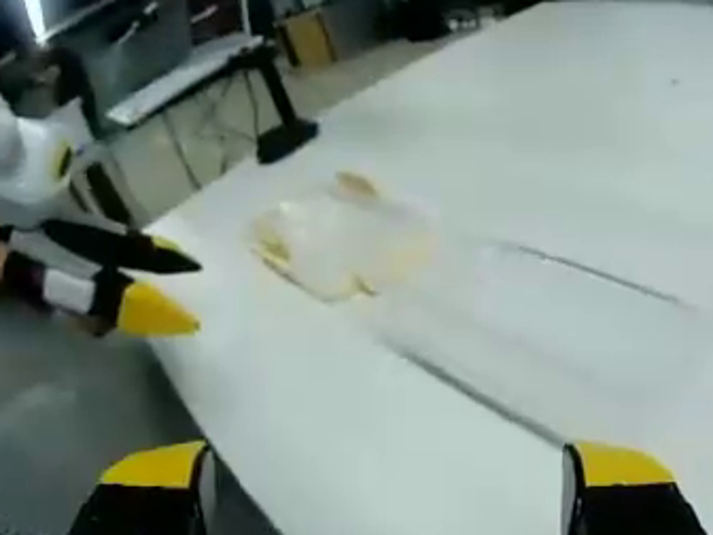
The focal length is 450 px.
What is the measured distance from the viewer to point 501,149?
0.42 meters

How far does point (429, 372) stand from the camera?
24.5cm

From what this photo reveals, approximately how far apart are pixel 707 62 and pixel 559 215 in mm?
436

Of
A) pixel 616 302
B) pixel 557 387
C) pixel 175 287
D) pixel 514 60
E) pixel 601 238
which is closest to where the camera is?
pixel 557 387

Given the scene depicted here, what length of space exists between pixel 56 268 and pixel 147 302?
0.06m

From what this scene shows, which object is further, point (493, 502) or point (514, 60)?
point (514, 60)

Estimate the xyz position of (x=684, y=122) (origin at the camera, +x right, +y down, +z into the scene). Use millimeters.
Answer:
(326, -140, 343)

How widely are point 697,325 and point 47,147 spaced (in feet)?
1.32

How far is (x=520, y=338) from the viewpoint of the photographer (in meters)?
0.24

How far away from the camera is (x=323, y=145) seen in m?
0.58

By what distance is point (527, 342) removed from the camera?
0.23 metres

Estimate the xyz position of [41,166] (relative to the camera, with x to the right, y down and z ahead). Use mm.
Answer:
(-202, -60, 230)

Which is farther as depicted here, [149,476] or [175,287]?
[175,287]

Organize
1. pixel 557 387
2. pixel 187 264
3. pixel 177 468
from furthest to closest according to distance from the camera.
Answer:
pixel 187 264 > pixel 557 387 > pixel 177 468

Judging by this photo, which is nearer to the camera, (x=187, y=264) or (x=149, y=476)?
(x=149, y=476)

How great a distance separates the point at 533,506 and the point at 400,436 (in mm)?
78

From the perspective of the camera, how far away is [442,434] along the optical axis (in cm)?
21.2

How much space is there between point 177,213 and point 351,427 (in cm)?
44.6

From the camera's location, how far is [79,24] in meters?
4.00

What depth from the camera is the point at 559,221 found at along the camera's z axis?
0.994 ft

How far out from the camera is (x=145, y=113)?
59.2 centimetres

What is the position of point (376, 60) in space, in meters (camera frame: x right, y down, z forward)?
(0.189, -2.110, 4.243)

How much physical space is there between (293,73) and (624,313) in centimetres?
535.3
